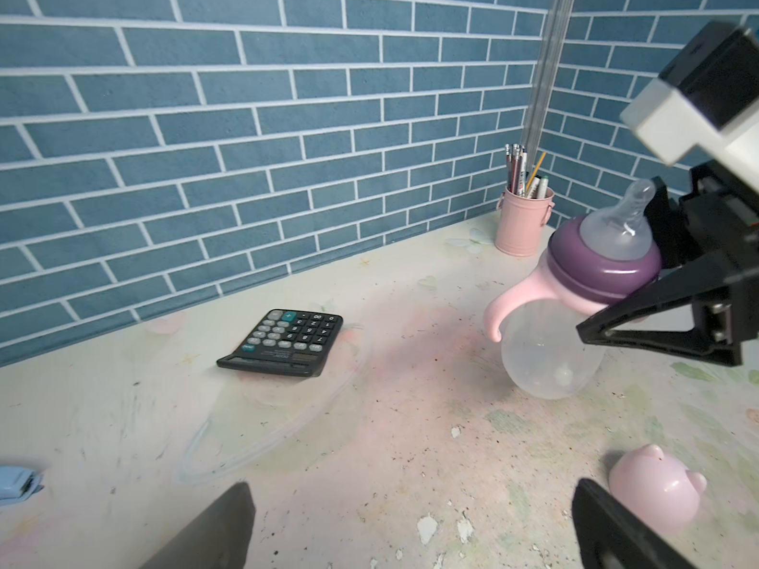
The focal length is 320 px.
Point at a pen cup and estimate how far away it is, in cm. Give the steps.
Pixel: (526, 213)
Edge pixels: (523, 256), (526, 198)
Apparent size = √((526 − 523)² + (256 − 198)²) = 58 px
True size ≈ 11.2 cm
Distance = focal length × true size ÷ apparent size = 320 × 11.2 ÷ 58 = 61.8 cm
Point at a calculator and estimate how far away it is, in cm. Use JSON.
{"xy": [286, 345], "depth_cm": 42.6}
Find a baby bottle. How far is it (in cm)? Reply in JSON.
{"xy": [600, 258], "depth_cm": 18.8}
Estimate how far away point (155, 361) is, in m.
0.43
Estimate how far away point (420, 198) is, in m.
0.73
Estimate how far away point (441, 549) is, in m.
0.28
